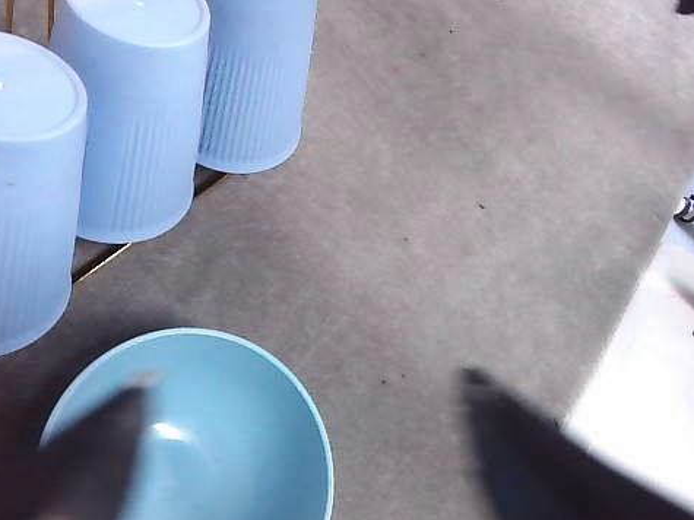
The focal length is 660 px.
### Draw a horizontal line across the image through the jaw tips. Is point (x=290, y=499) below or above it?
Point (x=290, y=499) appears below the jaw tips in the image.

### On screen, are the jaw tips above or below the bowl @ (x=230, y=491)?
In the photo, the jaw tips are above the bowl @ (x=230, y=491).

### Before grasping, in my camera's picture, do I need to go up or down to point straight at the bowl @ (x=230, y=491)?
Head down to aim at the bowl.

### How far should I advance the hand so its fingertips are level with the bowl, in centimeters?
14.5 centimetres more.

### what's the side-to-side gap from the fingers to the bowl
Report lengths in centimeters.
I'd say 3.7 centimetres to the left.

